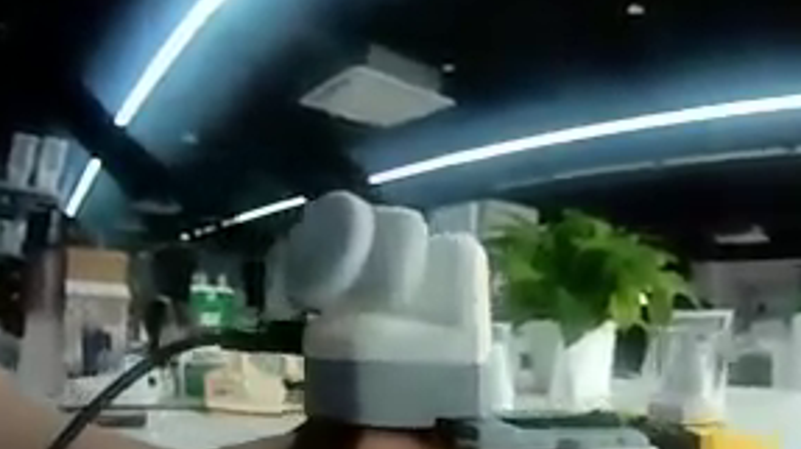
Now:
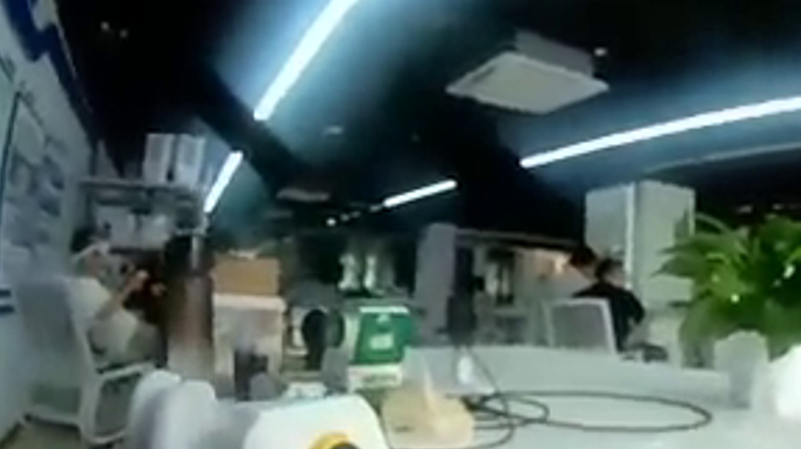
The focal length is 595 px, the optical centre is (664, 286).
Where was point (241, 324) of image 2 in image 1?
[90, 310]
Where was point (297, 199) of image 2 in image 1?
[152, 211]
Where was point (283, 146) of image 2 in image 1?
[141, 153]
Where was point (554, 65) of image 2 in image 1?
[403, 80]
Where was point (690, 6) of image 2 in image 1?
[538, 26]
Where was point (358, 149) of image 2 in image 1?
[212, 160]
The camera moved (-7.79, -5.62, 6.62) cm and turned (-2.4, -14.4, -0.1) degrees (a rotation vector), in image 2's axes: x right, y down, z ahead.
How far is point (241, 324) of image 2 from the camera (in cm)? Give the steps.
Match in image 1: (90, 310)
Lens distortion: too large to triangulate
Depth ≈ 81.8 cm
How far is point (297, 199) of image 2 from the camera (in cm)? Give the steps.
Match in image 1: (152, 211)
Lens distortion: too large to triangulate
Depth ≈ 489.6 cm
